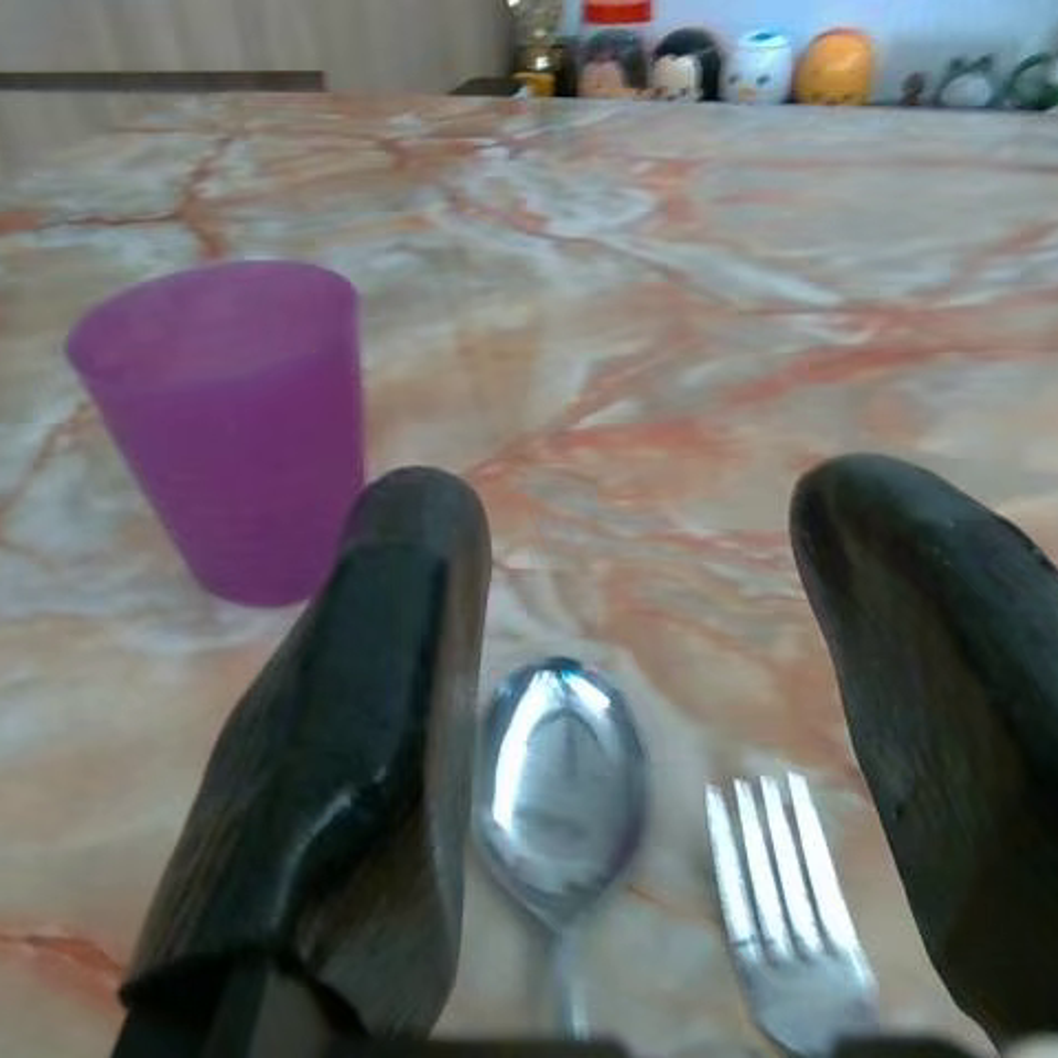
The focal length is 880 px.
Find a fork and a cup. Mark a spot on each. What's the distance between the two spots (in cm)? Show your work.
Fork: pixel (783, 907), depth ≈ 17.8 cm
Cup: pixel (230, 419), depth ≈ 20.7 cm
Offset across the image ≈ 15.9 cm
Depth offset = 20.7 - 17.8 = 2.9 cm
Distance = √(offset across the image² + depth offset²) = √(15.9² + 2.9²) = 16.2 cm
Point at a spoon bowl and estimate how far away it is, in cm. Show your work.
Pixel: (567, 776)
Opposite edges: (477, 841), (636, 852)
Size in the image = √((636 - 477)² + (852 - 841)²) = 159 px
Physical size ≈ 3.4 cm
Distance = focal length × physical size / size in the image = 880 × 3.4 / 159 = 18.8 cm
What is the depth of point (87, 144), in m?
0.71
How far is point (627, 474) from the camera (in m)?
0.30
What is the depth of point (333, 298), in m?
0.23
